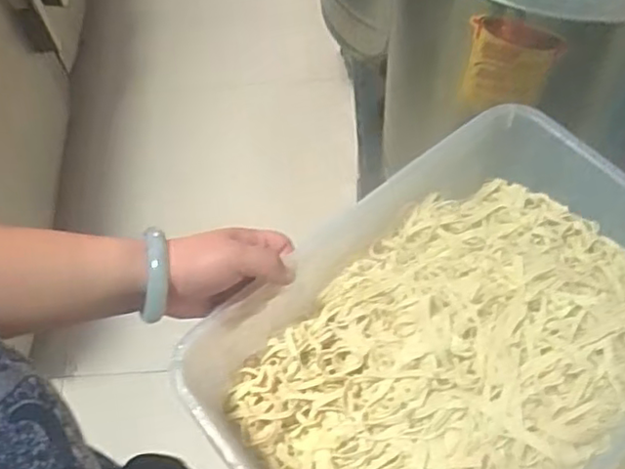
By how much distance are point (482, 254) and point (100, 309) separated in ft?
0.96

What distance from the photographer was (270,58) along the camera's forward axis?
70.45 inches

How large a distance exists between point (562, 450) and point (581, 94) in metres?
0.40

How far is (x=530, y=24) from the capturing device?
62.3cm

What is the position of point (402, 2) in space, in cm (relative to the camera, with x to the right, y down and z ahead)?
(9.7, -24.6, 71.8)

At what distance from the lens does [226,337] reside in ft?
1.66

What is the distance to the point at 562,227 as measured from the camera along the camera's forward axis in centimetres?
54.7

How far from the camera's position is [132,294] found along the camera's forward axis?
1.456 ft

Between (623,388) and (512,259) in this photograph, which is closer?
(623,388)

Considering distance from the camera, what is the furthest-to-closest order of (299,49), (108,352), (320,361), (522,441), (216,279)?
(299,49), (108,352), (320,361), (216,279), (522,441)

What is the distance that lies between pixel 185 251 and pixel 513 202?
0.28 meters

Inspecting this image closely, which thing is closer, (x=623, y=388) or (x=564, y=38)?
(x=623, y=388)

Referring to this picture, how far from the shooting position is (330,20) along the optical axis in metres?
1.26

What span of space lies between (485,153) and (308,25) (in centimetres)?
129.9

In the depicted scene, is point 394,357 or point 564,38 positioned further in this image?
point 564,38

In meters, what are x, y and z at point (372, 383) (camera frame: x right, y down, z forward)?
(0.044, 0.110, 0.464)

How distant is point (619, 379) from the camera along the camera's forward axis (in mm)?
440

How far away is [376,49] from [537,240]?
2.311 feet

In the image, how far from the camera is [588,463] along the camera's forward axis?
413 mm

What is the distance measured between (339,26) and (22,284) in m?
0.95

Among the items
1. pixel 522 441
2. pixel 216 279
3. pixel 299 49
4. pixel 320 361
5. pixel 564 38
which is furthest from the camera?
pixel 299 49

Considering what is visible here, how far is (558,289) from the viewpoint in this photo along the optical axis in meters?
0.49

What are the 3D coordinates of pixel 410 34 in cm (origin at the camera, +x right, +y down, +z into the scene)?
(11.0, -22.1, 74.9)
